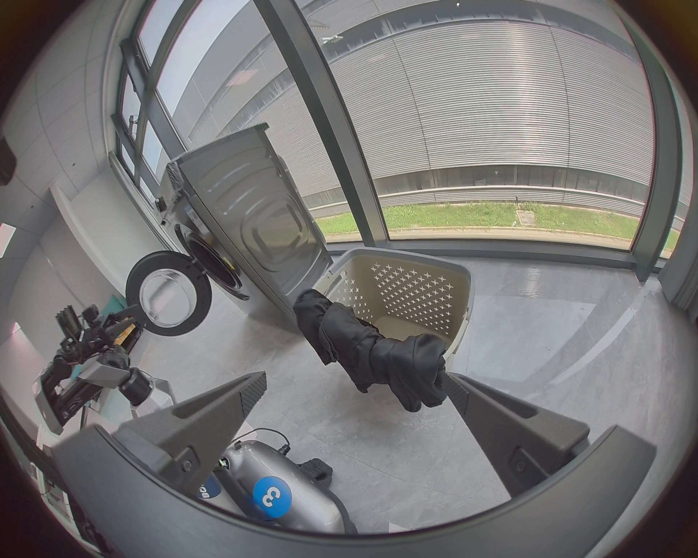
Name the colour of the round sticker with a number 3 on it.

The round sticker is blue with a white number.

does the surface at 438,429 sit closer to the lens than the surface at 501,277 does
Answer yes or no.

Yes.

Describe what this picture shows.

A fisheye view past a gripper's two dark jaws shows a black cloth draped over the edge of a laundry basket, beside a front-loading washing machine with its door open, in a room with large windows and another robot arm at the left.

Which is farther out, the surface at 367,143 or the garment at pixel 370,352?

The surface at 367,143.

the surface at 405,305 or the surface at 402,254 nearer to camera

The surface at 402,254.

Am I right that the surface at 237,239 is closer to the camera than the surface at 304,326, or not? Answer yes or no.

No.

